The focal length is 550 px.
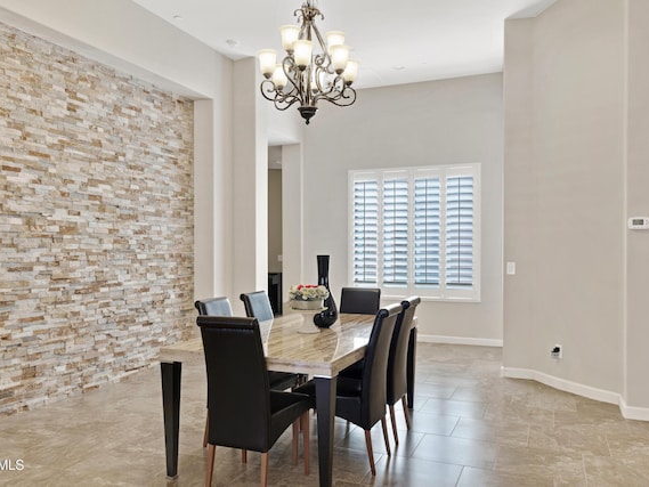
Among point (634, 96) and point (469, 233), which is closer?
point (634, 96)

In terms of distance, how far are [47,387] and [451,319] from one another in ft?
16.2

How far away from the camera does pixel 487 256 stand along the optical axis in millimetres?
7209

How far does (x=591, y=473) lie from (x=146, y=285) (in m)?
4.29

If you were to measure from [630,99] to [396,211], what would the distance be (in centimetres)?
365

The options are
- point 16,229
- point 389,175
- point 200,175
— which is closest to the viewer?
point 16,229

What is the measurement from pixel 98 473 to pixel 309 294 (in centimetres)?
166

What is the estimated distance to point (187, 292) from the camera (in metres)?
6.37

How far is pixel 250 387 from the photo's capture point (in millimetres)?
2705

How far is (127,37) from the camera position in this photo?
497cm

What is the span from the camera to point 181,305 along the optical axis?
6281 mm

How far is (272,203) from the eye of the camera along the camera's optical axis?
10926 millimetres

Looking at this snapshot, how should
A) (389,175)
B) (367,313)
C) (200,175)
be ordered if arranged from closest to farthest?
(367,313), (200,175), (389,175)

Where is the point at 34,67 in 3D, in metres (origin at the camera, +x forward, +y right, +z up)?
(4.34, -2.34, 1.42)

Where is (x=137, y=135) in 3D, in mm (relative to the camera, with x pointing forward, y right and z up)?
(5530, -1910, 1106)

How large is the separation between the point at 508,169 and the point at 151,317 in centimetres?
401

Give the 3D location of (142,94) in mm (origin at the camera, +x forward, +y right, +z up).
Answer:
(5598, -1885, 1543)

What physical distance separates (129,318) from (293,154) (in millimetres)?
3838

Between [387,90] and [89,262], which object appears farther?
[387,90]

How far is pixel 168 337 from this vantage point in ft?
19.8

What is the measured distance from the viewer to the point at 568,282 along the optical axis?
511 centimetres

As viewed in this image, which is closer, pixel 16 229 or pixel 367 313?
pixel 16 229

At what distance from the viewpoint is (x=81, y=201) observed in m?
4.81
